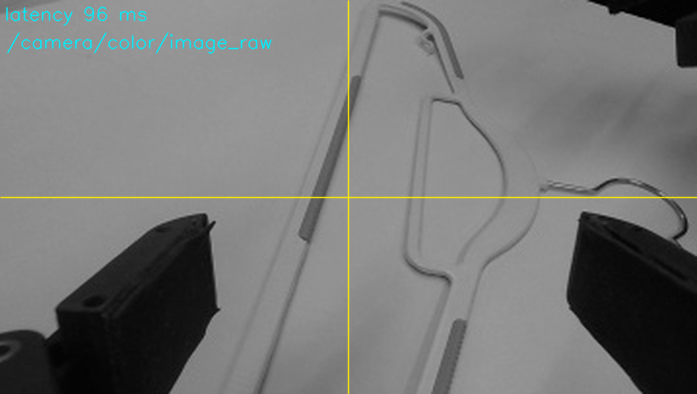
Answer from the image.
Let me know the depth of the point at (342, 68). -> 0.315 m
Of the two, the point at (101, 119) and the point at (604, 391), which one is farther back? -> The point at (101, 119)
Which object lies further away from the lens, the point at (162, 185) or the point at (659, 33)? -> The point at (659, 33)
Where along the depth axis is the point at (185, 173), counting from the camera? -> 0.226 m
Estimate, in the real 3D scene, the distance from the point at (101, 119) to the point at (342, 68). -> 0.164 m
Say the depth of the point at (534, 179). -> 0.241 m
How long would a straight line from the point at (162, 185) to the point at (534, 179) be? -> 0.204 m
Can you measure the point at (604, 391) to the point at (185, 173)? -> 0.217 m
